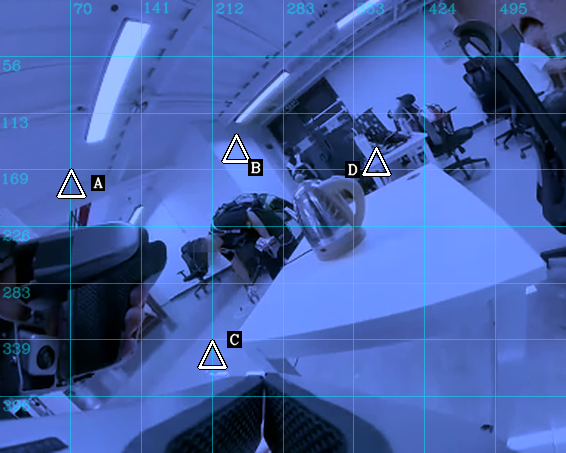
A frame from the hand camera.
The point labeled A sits 8.0 feet from the camera.
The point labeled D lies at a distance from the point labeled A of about 12.6 feet.
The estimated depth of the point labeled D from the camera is 6.5 feet.
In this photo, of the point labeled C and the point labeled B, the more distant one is the point labeled B.
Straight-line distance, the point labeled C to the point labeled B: 12.1 feet.
